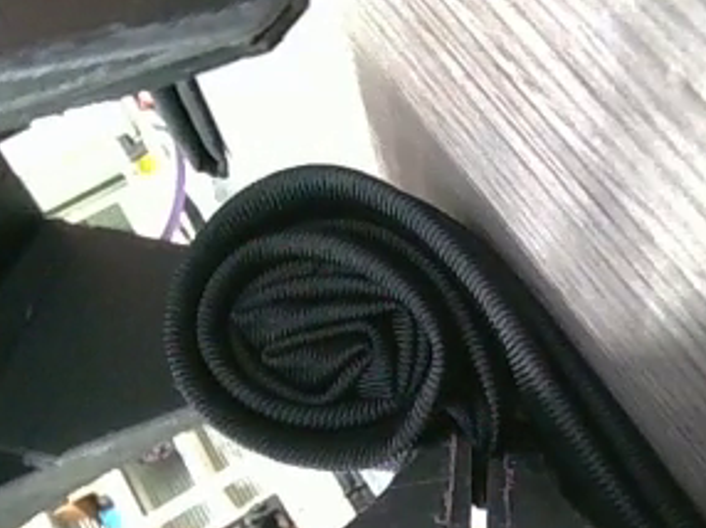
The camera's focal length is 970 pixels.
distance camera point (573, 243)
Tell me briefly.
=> I'd estimate 10.1 cm.
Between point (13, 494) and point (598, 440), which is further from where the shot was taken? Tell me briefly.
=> Point (13, 494).
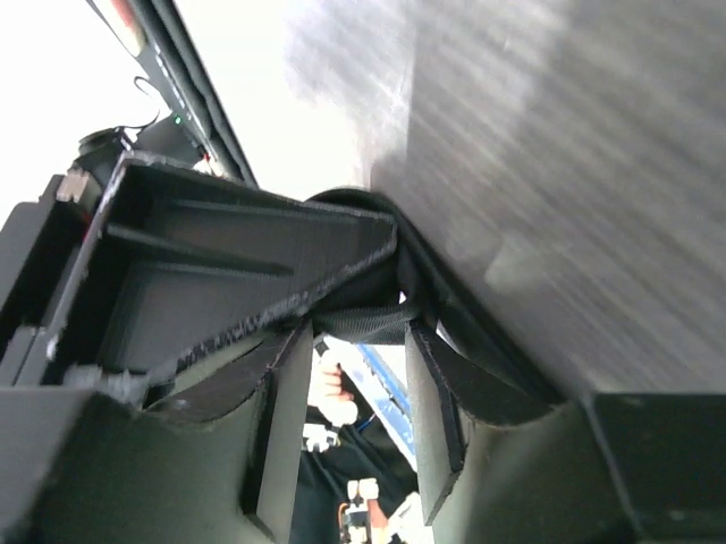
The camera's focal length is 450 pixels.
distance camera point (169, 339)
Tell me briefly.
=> I'd estimate 11.7 cm.
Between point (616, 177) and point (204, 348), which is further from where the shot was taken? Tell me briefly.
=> Point (204, 348).
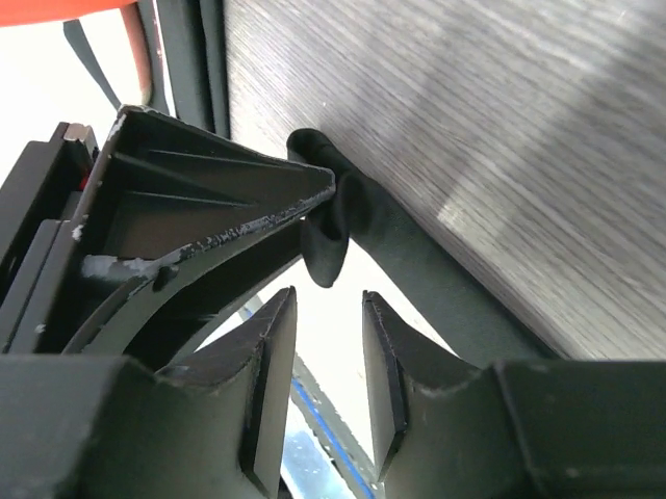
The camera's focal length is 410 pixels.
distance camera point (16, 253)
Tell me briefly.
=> I'd estimate 10.7 cm.
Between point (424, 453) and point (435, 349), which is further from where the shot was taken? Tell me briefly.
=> Point (435, 349).
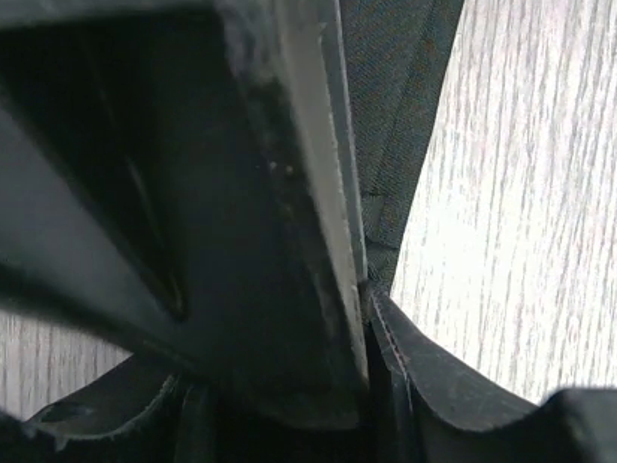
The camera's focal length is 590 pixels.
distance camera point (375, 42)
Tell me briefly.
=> I'd estimate 14.8 cm.
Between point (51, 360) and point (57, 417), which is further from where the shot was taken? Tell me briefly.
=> Point (51, 360).
